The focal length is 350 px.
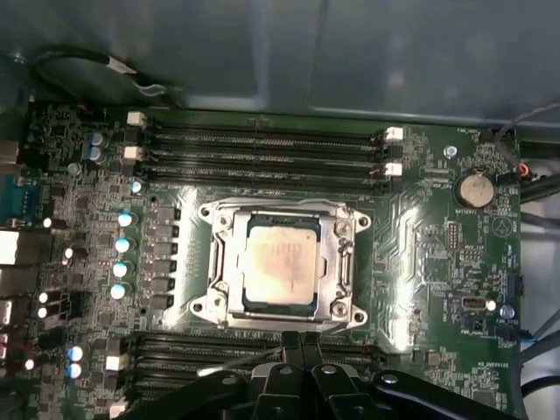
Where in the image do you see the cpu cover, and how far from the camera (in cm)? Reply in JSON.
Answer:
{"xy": [228, 262], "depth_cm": 19.9}

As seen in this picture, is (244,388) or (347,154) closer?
(244,388)

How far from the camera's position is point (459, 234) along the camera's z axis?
0.679ft

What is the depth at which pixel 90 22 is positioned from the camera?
5.51 inches

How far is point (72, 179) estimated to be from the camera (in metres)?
0.21

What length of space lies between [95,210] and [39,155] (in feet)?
0.15

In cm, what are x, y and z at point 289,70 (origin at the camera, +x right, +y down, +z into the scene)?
(0.5, -6.8, 16.5)

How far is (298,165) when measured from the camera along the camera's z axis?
8.18 inches

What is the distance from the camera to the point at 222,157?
0.683 feet

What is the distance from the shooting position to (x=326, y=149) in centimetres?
20.9

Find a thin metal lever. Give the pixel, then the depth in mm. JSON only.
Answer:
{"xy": [241, 360], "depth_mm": 191}

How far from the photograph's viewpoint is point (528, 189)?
218 mm

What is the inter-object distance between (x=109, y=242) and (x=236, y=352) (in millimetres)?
98

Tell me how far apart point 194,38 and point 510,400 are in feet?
0.83

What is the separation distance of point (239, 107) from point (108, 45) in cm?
7.8

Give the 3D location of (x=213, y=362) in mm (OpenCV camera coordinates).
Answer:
(-37, 85, 198)

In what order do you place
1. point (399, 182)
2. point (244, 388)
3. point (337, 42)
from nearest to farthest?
point (244, 388) → point (337, 42) → point (399, 182)

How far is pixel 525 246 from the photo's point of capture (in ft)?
0.72

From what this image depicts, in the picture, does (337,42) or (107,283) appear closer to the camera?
(337,42)
